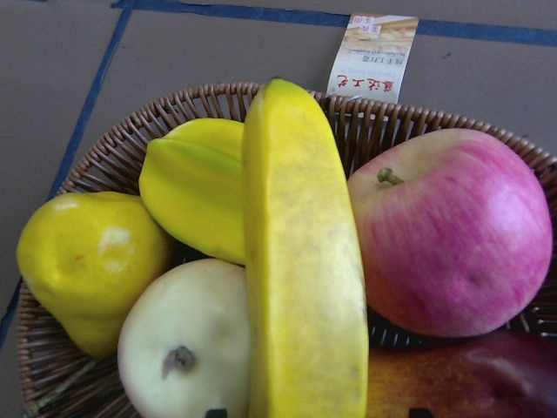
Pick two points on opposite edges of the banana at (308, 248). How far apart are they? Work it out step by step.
Physical span ~ 4.1 cm
Edge pixels: (245, 250), (357, 247)
Span in pixels = sqrt((357 - 245)**2 + (250 - 247)**2) = 112 px
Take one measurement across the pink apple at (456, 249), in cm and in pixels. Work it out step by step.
Physical span ~ 8.0 cm
Edge pixels: (437, 130), (471, 334)
Span in pixels = sqrt((471 - 437)**2 + (334 - 130)**2) = 207 px
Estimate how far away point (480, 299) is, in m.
0.134
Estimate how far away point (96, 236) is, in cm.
18.2
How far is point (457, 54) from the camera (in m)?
0.238
